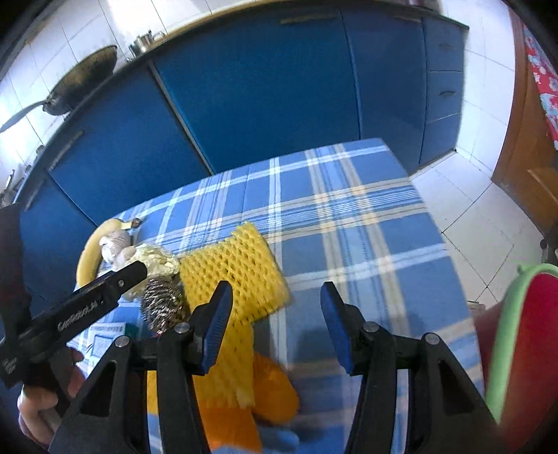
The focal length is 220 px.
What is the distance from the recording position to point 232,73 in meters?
0.367

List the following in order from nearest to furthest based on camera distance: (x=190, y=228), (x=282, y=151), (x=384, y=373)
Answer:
(x=384, y=373) → (x=190, y=228) → (x=282, y=151)

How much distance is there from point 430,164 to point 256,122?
0.964 m

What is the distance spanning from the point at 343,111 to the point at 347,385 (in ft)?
2.070

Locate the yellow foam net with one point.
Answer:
(237, 269)

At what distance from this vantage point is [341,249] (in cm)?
16.9

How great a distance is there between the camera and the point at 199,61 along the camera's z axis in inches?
12.60

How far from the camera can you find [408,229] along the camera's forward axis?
16.0 centimetres

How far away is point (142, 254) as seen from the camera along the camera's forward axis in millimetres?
177

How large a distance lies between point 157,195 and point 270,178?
1.305ft

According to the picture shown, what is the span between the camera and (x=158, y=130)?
0.392 m

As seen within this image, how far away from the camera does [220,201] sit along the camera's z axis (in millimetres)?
253

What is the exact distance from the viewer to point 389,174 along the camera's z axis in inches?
8.05

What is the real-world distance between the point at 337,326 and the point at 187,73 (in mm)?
494

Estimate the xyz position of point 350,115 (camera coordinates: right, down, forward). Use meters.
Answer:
(0.217, -0.345, 0.545)

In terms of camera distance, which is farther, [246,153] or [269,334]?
[246,153]

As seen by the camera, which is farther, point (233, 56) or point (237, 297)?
point (233, 56)

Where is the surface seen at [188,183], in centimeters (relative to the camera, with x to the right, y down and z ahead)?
(-23.4, -12.4, 51.7)
